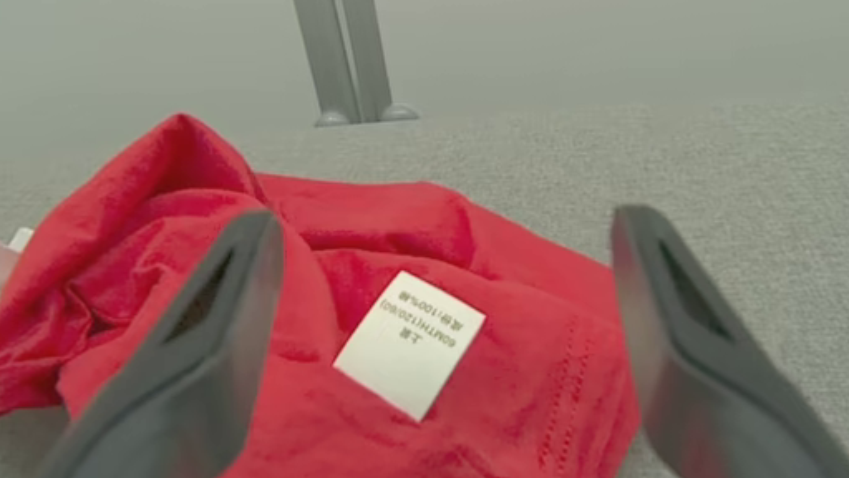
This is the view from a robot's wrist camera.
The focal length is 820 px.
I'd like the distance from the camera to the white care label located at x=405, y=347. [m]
0.208 meters

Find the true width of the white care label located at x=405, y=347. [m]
0.026 meters

